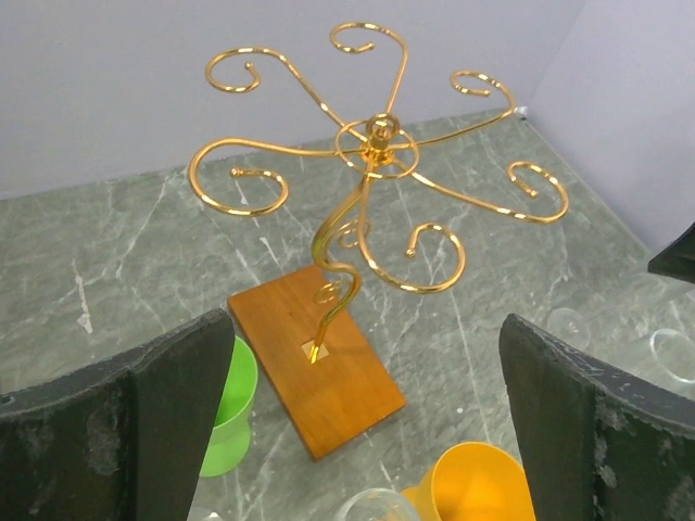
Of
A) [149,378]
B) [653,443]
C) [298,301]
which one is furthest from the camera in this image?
[298,301]

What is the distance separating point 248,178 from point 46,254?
0.272 metres

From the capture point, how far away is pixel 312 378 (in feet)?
1.718

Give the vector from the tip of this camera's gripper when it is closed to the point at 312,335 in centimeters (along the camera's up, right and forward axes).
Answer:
(-7.0, -4.6, 40.4)

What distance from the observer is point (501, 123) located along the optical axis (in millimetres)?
919

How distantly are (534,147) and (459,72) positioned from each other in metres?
0.222

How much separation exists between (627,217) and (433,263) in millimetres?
444

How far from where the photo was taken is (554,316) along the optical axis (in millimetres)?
660

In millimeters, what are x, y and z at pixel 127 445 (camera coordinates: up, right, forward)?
(-35, -41, 91)

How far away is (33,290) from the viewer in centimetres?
54.9

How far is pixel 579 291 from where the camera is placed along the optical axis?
69.7 cm

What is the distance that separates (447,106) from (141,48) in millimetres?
532

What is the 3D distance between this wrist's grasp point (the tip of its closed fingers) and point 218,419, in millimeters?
265

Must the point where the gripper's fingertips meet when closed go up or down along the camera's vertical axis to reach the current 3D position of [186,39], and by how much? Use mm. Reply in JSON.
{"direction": "up", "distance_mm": 277}

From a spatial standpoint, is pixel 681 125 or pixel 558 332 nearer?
pixel 558 332

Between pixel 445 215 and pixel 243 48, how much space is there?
37.3 cm

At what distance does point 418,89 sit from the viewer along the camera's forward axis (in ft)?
2.626

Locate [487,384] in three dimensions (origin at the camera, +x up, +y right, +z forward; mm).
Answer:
(-157, 176, 577)

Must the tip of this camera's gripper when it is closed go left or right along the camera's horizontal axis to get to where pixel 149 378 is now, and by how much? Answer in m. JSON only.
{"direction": "left", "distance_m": 0.046}

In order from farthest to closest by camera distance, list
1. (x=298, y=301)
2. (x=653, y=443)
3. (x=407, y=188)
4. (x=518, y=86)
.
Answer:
(x=518, y=86)
(x=407, y=188)
(x=298, y=301)
(x=653, y=443)

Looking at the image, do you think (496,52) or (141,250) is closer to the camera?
(141,250)

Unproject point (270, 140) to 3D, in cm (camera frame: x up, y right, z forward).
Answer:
(18.8, -11.8, 74.7)

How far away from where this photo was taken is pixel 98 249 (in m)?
0.595

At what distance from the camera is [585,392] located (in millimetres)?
82

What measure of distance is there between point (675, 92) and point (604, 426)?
85.9cm

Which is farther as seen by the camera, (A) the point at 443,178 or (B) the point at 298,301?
(A) the point at 443,178

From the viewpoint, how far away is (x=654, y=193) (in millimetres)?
787
